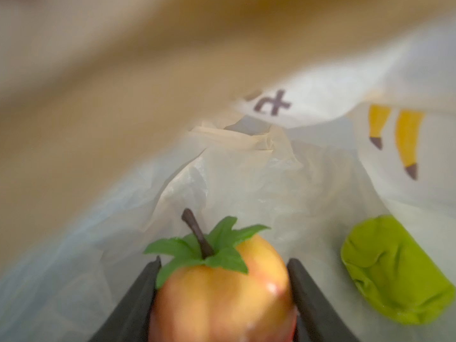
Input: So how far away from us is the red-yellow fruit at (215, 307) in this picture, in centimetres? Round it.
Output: 7
